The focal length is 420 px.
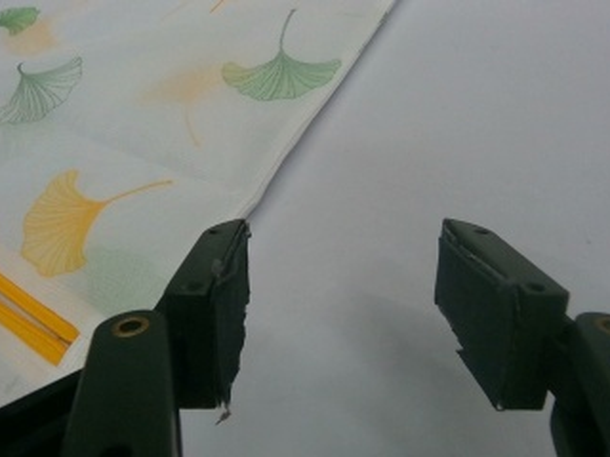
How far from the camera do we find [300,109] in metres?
0.18

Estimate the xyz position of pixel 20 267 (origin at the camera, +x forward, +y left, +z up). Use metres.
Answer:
(0.160, 0.110, -0.015)

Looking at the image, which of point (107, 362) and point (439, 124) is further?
point (439, 124)

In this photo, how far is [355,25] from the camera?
0.698 ft

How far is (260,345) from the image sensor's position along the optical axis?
129 millimetres

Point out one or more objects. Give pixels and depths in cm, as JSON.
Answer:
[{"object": "cloth", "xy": [113, 115], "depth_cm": 20.2}]

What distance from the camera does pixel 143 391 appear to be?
0.06 meters

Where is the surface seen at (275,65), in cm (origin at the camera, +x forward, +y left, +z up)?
(20.4, 1.4, 8.0)

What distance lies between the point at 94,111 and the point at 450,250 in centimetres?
19.0

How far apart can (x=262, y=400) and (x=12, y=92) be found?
0.22 m

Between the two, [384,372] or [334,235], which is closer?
[384,372]

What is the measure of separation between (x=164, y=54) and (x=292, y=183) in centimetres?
12.4

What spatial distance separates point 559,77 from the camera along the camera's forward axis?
0.17 m

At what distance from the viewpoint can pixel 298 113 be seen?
18.2cm

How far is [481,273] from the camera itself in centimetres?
7.9

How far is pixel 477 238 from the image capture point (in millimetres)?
87

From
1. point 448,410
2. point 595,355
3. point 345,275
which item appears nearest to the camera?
point 595,355

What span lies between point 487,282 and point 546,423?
5.8cm
